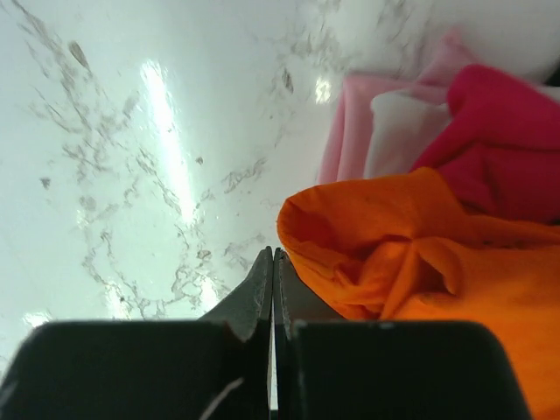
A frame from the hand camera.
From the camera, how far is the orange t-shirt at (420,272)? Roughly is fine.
15 centimeters.
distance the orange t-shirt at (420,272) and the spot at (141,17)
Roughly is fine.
20 centimeters.
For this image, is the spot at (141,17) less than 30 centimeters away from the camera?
Yes.
